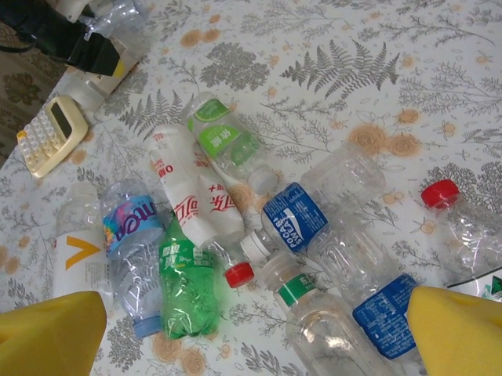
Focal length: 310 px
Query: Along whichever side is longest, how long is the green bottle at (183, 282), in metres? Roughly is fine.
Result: around 0.10 metres
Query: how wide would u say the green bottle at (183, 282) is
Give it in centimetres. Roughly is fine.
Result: around 6 centimetres
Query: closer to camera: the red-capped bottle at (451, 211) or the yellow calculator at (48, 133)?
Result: the red-capped bottle
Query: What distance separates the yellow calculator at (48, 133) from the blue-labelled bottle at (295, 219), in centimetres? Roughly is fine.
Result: around 49 centimetres
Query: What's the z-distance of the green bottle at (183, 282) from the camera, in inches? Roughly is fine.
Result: around 13 inches
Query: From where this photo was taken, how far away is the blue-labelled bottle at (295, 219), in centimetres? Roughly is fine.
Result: around 30 centimetres
